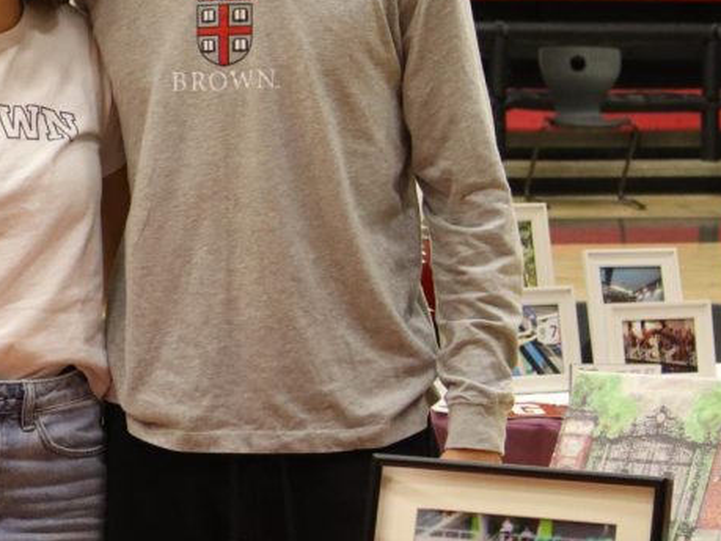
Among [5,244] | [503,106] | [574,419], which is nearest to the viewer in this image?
[5,244]

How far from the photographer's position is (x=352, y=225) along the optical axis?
206 cm

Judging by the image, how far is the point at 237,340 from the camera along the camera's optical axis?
2054 millimetres

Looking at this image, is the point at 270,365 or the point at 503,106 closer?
the point at 270,365

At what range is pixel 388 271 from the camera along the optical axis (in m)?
2.11

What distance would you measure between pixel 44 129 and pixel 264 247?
23cm

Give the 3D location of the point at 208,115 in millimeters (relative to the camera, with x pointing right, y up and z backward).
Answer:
(-135, 137, -2040)

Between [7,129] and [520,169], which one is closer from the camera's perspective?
[7,129]

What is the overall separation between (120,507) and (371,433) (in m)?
0.24

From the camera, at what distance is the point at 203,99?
204 centimetres

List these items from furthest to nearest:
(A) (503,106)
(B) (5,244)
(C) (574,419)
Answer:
(A) (503,106) → (C) (574,419) → (B) (5,244)

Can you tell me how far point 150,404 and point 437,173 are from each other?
335 mm

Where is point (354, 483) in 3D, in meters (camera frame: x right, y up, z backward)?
(-0.01, -0.19, -2.12)

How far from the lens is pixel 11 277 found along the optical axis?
6.73 feet

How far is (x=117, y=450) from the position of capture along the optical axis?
213 centimetres

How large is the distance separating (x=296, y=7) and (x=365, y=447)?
404mm

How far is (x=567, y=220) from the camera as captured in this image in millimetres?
10364

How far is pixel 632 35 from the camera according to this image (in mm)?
11515

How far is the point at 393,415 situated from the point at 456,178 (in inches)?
8.8

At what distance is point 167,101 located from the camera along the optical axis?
2.04 metres

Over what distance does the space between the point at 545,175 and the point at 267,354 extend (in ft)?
30.7

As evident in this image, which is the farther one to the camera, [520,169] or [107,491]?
[520,169]

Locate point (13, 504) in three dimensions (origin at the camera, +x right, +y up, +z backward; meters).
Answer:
(-0.31, -0.21, -2.09)
